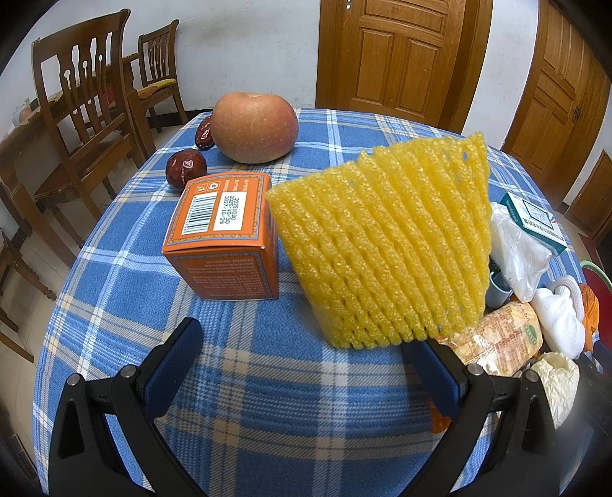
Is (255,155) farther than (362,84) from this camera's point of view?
No

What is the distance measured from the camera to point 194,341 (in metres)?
0.101

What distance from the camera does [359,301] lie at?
3.39 inches

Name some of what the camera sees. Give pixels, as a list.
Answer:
- yellow foam net [386, 244]

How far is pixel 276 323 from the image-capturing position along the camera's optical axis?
117mm

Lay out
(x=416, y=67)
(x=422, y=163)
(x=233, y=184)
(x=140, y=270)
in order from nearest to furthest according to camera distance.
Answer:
(x=422, y=163) < (x=233, y=184) < (x=140, y=270) < (x=416, y=67)

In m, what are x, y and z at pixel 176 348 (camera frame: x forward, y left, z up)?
(0.085, 0.054, -0.041)

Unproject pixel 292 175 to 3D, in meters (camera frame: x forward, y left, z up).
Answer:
(0.184, 0.008, 0.064)

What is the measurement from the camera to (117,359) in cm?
10.0

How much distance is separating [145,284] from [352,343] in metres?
0.135

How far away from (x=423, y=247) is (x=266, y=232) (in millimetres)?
62

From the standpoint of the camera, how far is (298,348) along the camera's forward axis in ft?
0.359

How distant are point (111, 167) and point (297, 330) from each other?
3.131 feet

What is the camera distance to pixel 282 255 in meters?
0.142

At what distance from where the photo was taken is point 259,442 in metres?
0.083

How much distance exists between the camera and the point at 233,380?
100mm

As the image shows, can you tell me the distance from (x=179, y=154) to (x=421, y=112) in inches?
66.21

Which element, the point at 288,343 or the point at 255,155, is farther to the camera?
the point at 255,155
